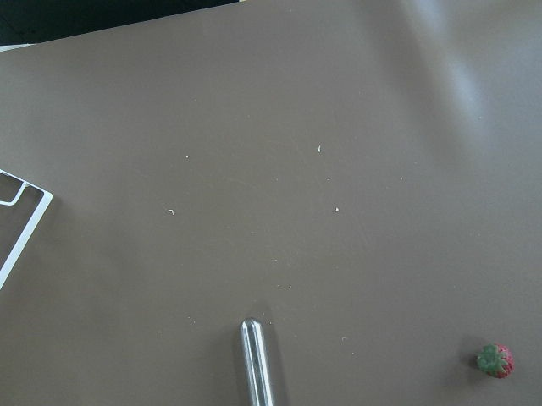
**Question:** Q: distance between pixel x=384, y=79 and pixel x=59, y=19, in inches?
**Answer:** My estimate is 15.8 inches.

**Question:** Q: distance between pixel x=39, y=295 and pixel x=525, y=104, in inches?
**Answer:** My estimate is 22.7 inches.

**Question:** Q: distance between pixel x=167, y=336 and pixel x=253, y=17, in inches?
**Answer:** My estimate is 14.8 inches.

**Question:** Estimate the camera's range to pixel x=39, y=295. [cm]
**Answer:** I'd say 40.2 centimeters.

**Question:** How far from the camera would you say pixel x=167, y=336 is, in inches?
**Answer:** Approximately 15.7 inches.

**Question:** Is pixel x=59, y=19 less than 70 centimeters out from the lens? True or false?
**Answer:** true

